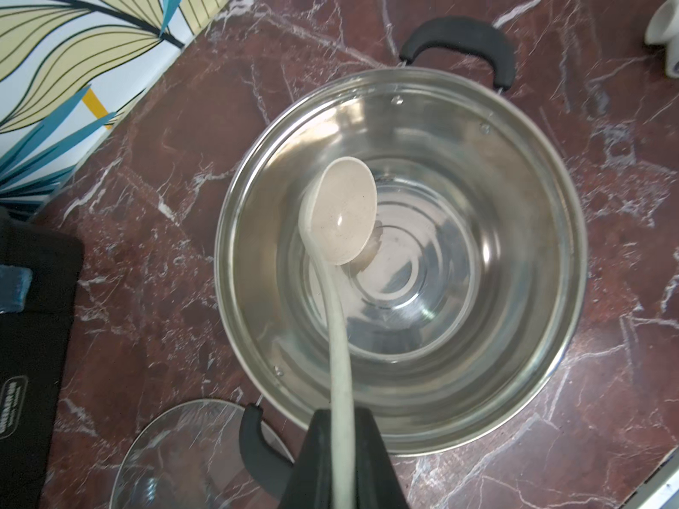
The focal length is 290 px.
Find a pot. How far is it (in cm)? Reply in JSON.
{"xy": [463, 284], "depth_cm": 30.0}
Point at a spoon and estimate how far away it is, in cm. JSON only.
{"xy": [337, 213], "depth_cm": 25.6}
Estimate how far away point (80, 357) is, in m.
0.377
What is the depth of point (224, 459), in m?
0.321
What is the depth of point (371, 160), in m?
0.292
